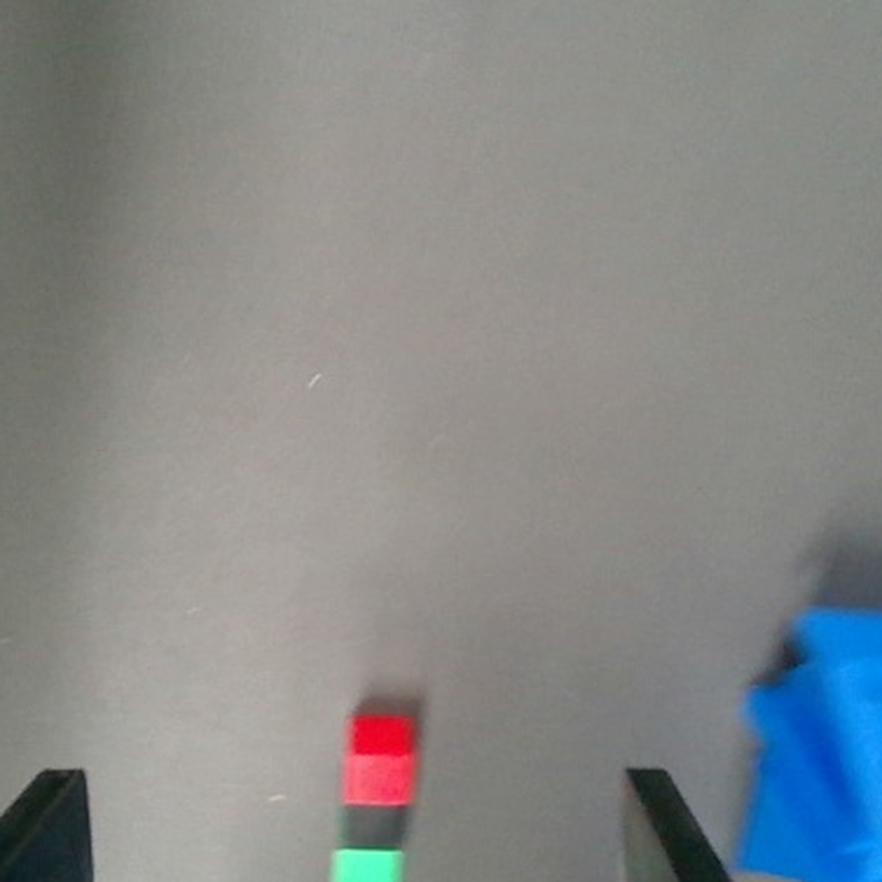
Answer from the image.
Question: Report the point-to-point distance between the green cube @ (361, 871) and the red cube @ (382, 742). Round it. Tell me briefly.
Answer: Around 4 inches.

